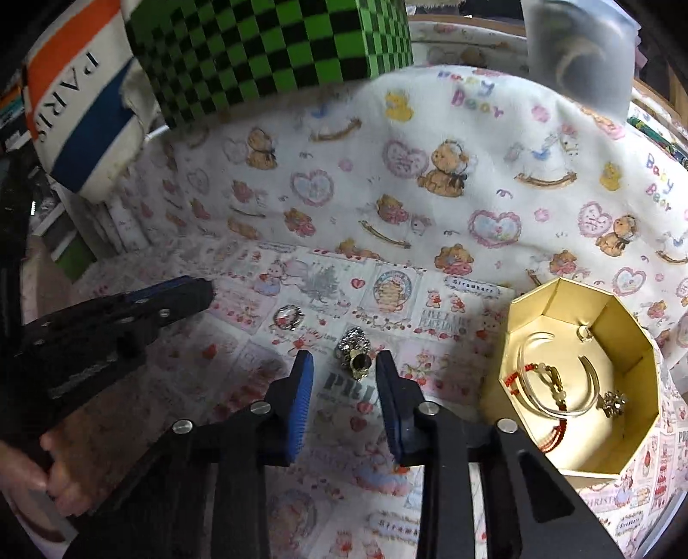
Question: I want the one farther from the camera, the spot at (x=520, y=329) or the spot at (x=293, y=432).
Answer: The spot at (x=520, y=329)

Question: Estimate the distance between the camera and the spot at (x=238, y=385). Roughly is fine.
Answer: 15 centimetres

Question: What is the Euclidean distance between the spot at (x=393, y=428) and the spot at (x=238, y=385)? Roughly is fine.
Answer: 12 centimetres

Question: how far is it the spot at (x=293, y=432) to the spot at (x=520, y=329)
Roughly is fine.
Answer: 16 centimetres

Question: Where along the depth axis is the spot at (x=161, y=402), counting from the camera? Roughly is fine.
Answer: 14 centimetres

